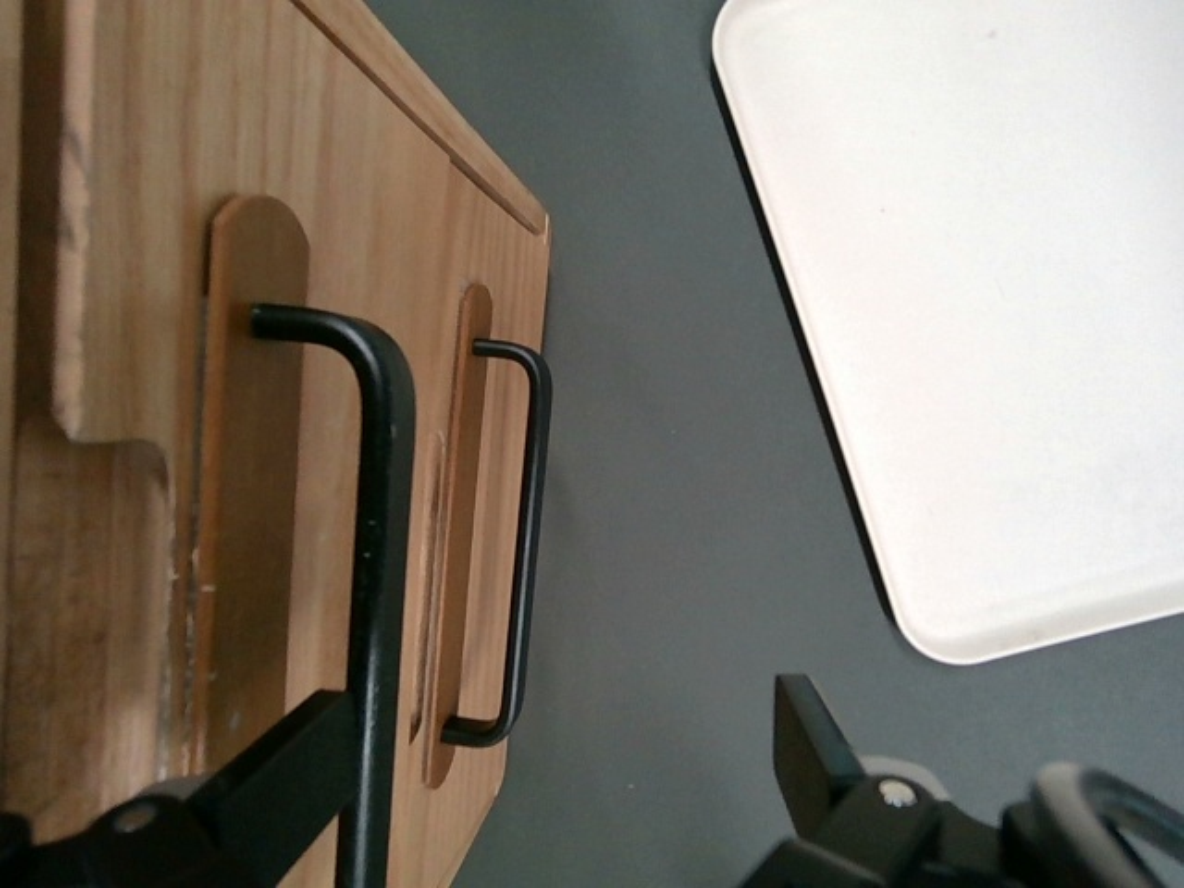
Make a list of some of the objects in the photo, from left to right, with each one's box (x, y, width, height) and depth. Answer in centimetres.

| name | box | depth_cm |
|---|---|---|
| wooden cabinet | [0, 0, 549, 886] | 12.8 |
| white tray | [714, 0, 470, 662] | 37.4 |

